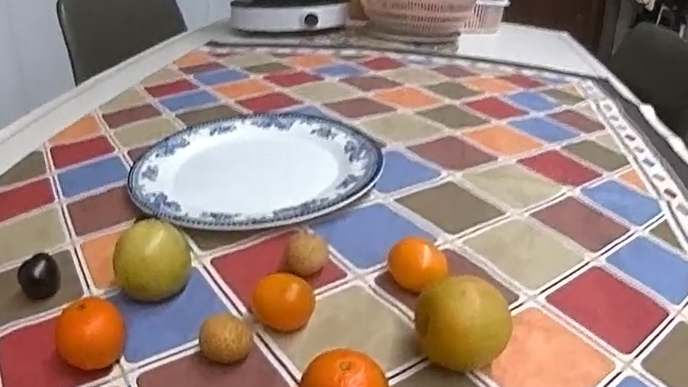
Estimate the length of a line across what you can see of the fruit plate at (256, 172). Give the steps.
Real size ≈ 21.5 cm
Opposite edges: (127, 185), (381, 159)
Apparent size = √((381 - 127)² + (185 - 159)²) = 255 px
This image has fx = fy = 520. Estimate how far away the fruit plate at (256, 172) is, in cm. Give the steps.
Distance from the camera = focal length × real size / apparent size = 520 × 21.5 / 255 = 43.8 cm
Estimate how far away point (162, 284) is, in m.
0.279
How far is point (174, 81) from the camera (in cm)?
67.5
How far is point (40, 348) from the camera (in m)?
0.252
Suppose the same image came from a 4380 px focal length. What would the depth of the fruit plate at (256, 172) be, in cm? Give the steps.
Distance from the camera = focal length × real size / apparent size = 4380 × 21.5 / 255 = 369.3 cm
